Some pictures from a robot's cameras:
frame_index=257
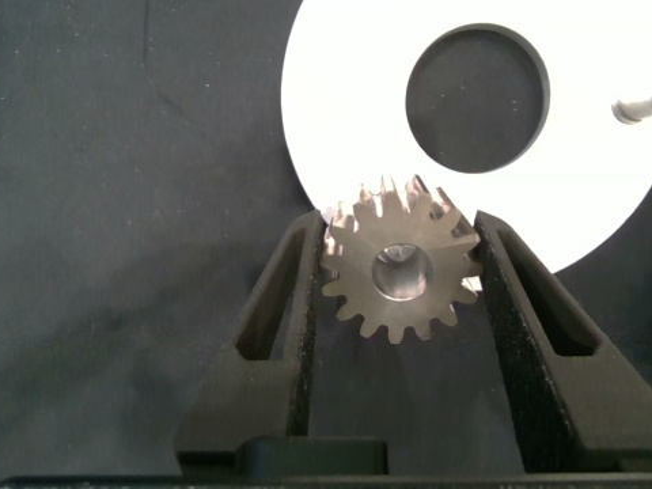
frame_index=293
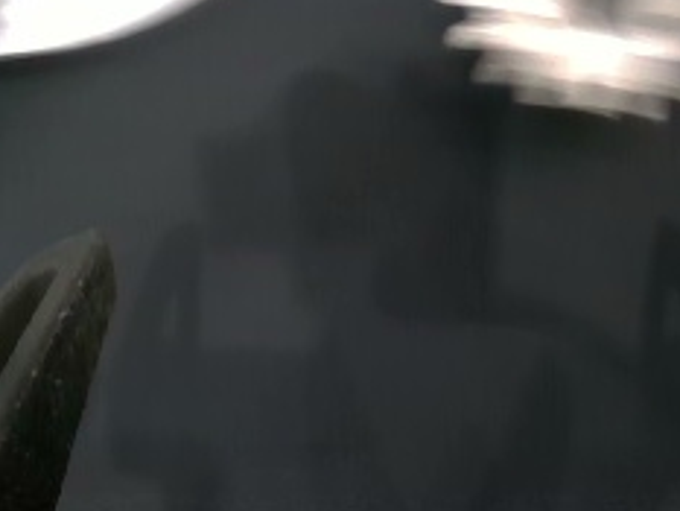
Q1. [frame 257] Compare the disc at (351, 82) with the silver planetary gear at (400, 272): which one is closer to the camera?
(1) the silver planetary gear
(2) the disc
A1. (1)

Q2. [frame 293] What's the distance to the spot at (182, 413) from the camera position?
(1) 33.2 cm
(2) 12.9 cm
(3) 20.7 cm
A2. (3)

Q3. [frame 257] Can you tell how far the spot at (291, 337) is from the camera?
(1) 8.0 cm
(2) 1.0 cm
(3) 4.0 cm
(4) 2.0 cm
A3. (1)

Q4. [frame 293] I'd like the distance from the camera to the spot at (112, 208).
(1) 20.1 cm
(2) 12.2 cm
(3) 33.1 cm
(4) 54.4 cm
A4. (1)

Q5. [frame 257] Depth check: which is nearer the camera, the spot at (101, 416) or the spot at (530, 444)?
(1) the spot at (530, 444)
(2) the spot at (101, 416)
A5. (1)

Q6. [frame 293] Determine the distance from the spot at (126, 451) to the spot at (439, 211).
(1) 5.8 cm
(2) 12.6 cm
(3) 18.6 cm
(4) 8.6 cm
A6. (4)

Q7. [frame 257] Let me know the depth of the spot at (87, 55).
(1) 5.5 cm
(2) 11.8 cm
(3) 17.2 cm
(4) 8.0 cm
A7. (3)

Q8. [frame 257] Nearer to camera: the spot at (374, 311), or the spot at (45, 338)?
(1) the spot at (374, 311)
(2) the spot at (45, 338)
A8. (1)

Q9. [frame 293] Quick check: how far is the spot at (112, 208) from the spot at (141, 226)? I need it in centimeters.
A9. 0.7 cm

